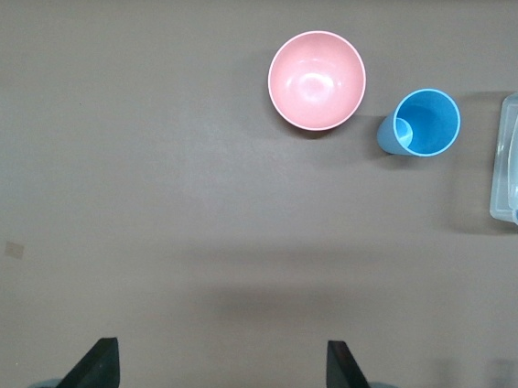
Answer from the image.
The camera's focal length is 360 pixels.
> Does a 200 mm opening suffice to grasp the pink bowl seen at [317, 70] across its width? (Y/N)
Y
